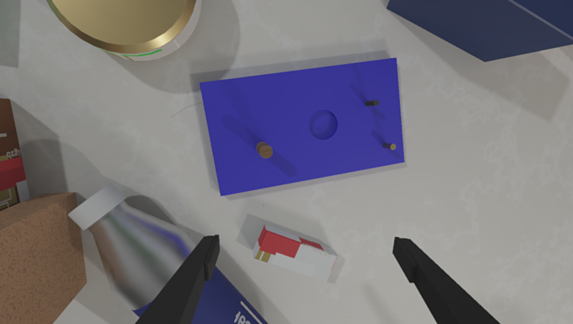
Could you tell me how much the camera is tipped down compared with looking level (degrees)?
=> Roughly 76 deg
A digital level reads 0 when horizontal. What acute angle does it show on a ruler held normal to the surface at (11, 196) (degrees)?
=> Roughly 0 deg
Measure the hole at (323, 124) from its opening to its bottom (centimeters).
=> Roughly 0.5 cm
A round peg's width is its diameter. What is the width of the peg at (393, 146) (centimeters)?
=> Roughly 0.5 cm
